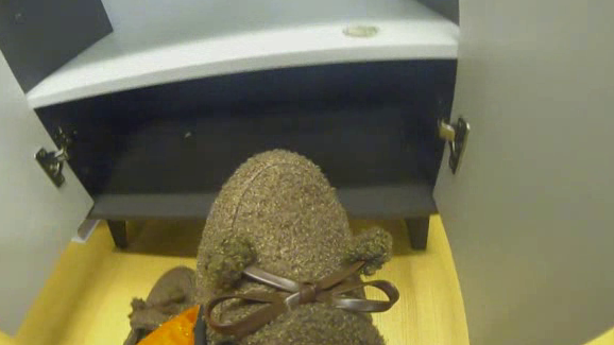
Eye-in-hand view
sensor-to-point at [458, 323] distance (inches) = 14.2
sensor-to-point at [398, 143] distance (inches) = 18.0
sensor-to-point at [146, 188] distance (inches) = 16.6
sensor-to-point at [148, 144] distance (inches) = 19.9
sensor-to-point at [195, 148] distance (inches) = 19.3
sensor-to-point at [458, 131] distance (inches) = 11.2
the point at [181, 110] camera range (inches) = 23.0
